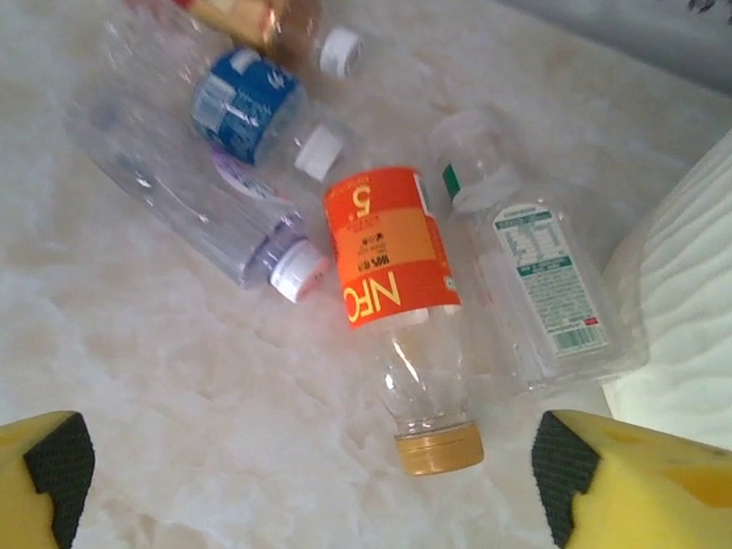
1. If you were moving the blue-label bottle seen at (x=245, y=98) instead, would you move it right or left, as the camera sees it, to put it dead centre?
Right
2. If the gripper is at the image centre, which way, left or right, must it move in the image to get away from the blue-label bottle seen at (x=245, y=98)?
Right
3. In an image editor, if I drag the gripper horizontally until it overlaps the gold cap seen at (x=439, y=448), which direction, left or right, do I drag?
Right
